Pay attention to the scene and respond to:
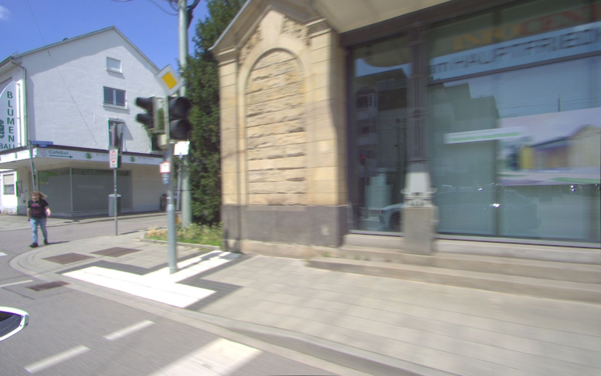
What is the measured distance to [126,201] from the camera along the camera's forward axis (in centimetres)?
2003

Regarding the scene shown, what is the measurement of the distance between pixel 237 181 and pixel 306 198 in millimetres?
1762

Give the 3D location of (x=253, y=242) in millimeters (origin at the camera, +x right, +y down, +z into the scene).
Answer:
(-1041, 1013, 6677)

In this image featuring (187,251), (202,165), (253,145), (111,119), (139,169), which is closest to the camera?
(253,145)

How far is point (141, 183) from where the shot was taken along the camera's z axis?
822 inches

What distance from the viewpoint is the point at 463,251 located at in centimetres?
478

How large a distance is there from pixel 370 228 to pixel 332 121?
2.26 metres

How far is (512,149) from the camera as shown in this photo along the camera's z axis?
15.4 feet

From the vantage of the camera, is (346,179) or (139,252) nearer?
(346,179)

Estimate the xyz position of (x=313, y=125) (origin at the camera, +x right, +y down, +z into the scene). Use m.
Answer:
(0.24, -1.23, 5.79)

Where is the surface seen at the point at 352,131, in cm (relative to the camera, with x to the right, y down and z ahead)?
(102, -119, 605)

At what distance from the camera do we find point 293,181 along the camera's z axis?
20.3 feet

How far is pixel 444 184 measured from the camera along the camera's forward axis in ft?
17.4

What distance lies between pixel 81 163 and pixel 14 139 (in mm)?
6985

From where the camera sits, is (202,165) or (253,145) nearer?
(253,145)

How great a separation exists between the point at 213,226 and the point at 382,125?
5.93 metres

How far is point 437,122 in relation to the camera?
5413 millimetres

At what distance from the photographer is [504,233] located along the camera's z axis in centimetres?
509

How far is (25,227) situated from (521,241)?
17860mm

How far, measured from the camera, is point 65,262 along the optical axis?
22.1 feet

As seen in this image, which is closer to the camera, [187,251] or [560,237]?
[560,237]

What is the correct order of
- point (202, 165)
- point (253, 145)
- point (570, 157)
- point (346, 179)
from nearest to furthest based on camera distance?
point (570, 157) → point (346, 179) → point (253, 145) → point (202, 165)

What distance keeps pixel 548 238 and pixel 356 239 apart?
9.54 feet
